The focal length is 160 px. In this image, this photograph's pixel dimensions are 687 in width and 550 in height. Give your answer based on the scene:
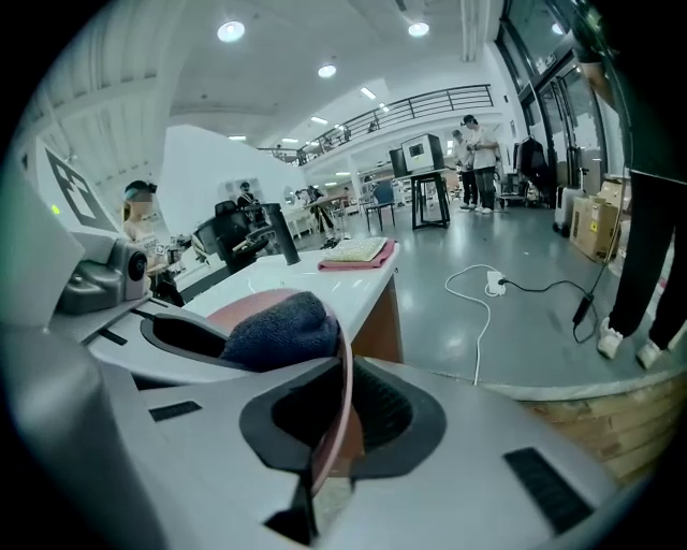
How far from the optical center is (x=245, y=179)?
9.448 feet

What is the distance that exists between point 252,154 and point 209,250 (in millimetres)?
2775

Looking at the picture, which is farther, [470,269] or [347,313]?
[470,269]

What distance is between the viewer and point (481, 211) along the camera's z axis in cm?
226.8

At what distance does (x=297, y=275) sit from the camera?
1.245 feet

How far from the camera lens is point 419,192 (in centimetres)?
207.1

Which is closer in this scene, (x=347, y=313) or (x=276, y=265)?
(x=347, y=313)

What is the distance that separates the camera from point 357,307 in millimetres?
211

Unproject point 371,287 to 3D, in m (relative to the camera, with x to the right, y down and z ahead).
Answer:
(0.038, 0.014, 0.246)

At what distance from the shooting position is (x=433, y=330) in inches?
27.53

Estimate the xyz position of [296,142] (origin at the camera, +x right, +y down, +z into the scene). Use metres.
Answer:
(-1.679, -4.539, 4.387)

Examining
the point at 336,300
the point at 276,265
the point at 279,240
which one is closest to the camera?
the point at 336,300

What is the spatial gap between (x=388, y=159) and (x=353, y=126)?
5.474ft

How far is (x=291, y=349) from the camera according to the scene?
95 millimetres

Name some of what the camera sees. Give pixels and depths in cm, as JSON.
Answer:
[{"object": "cloth", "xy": [274, 328], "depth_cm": 10.7}]

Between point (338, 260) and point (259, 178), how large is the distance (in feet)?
13.627

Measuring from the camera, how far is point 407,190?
13.333ft

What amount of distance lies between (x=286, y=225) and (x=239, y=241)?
2.085 m
